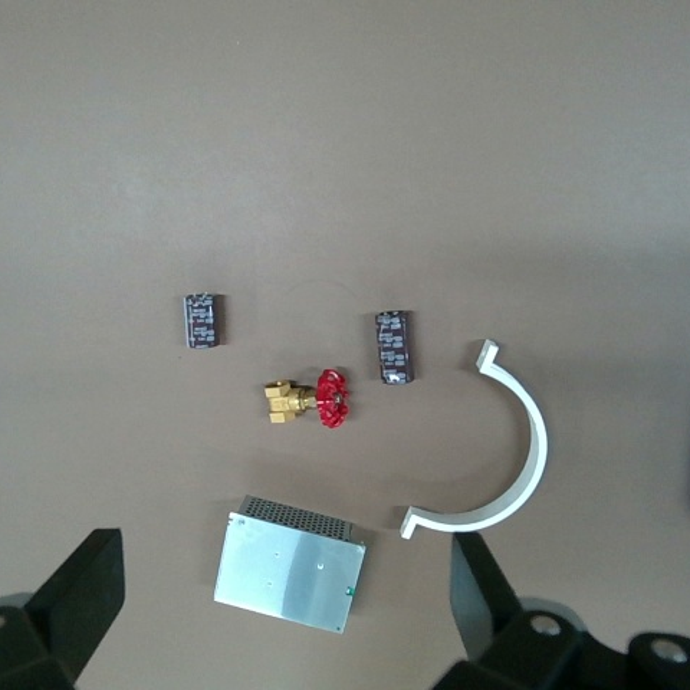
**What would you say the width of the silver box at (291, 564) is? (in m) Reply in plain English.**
The silver box at (291, 564) measures 0.129 meters across.

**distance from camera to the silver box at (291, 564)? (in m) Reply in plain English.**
Seen from the camera, the silver box at (291, 564) lies at a depth of 0.518 meters.

